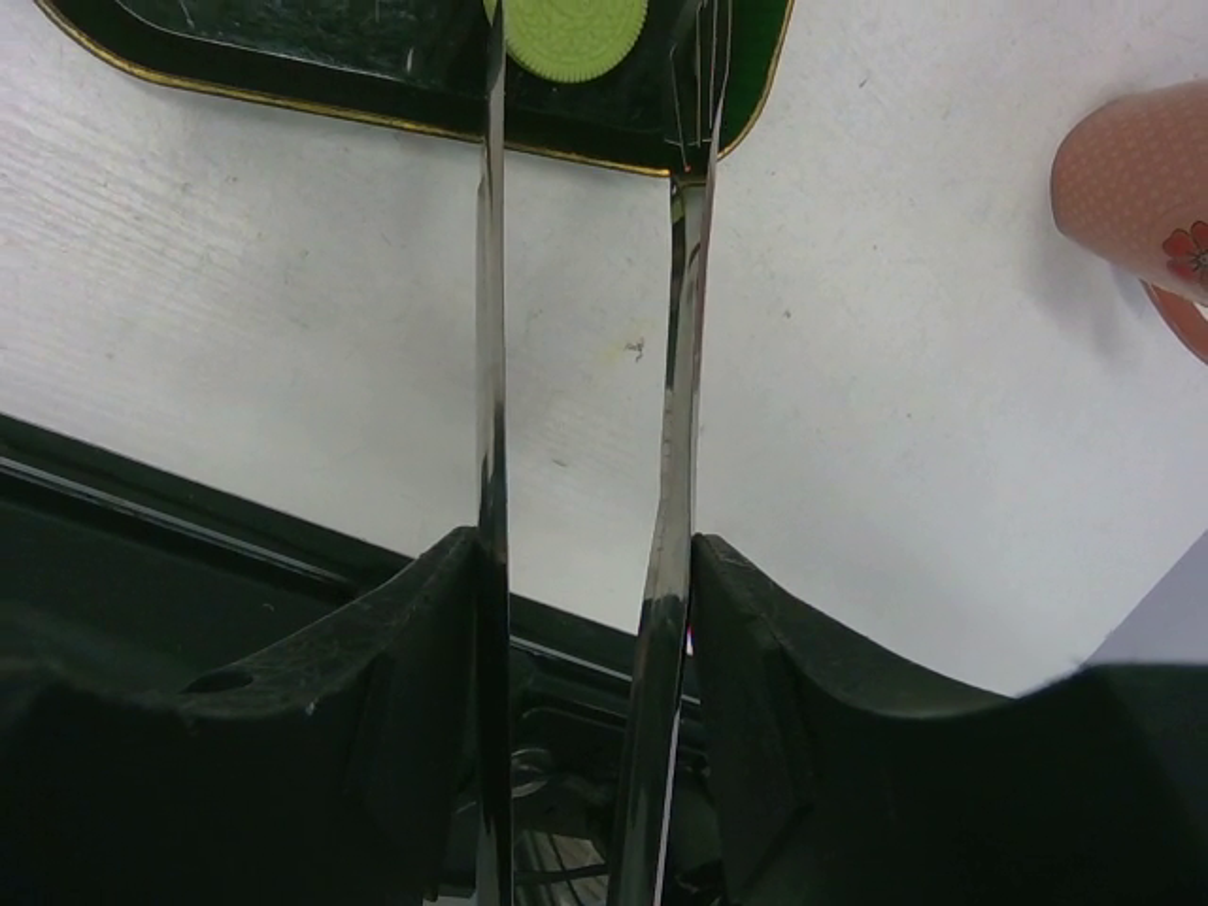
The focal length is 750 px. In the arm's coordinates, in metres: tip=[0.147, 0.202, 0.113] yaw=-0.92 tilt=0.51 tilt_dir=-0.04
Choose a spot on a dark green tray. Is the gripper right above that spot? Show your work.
Dark green tray: pixel (397, 65)
Spot straight below the gripper: (476, 363)
Offset right in the image ≈ -0.015 m
Offset up in the image ≈ 0.086 m
Image right, in the arm's axes = (cos(yaw), sin(yaw)) = (cos(-0.92), sin(-0.92)) = (0.606, -0.796)
Image up, in the arm's axes = (-sin(yaw), cos(yaw)) = (0.796, 0.606)
Move = offset right * image right + offset up * image up = -0.015 * (0.606, -0.796) + 0.086 * (0.796, 0.606) = (0.059, 0.064) m
Target = tip + move = (0.147, 0.202) + (0.059, 0.064) = (0.206, 0.266) m
Length of the move = sqrt(0.059^2 + 0.064^2) = 0.087 m
Lined up (within 0.02 m)? 0.087 >= 0.02, so no
